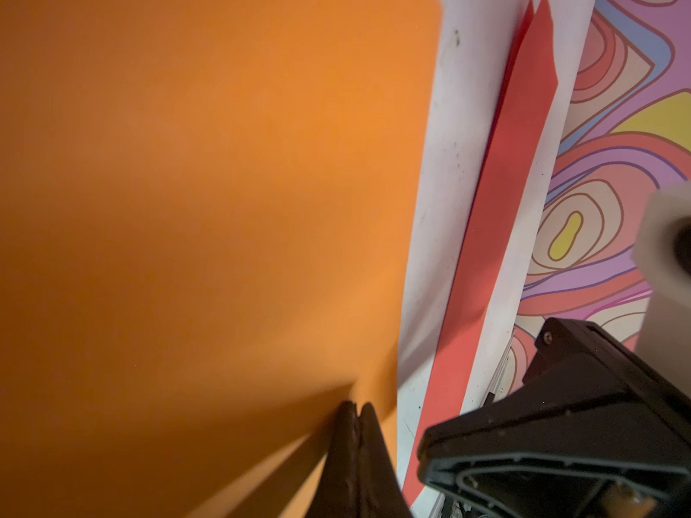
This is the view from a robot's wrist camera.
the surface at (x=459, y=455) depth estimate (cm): 10.8
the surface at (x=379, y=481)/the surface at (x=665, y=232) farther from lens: surface at (x=665, y=232)
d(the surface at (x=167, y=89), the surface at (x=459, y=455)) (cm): 13.2
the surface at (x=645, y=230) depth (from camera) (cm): 9.4
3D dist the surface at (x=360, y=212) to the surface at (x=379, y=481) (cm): 5.7
